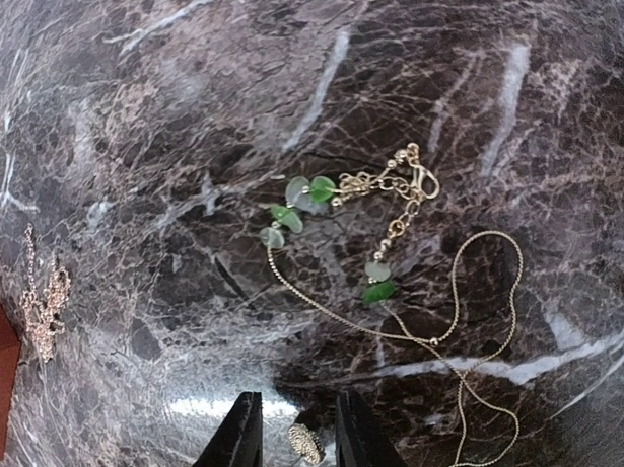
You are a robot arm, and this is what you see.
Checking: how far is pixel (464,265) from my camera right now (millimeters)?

86 millimeters

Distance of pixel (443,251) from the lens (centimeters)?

8.8 centimeters

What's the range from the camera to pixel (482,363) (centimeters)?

8.6 centimeters

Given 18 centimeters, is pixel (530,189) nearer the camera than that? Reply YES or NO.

YES

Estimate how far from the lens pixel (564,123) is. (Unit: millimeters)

76 millimeters

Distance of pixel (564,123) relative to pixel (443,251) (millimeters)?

52 millimeters

